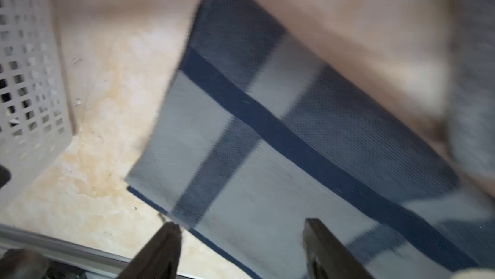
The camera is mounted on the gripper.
- forward reach from the fingertips to the scarf at [261, 147]: 0.082 m.
- the scarf at [261, 147] L-R distance from jaws: Right: 0.020 m.
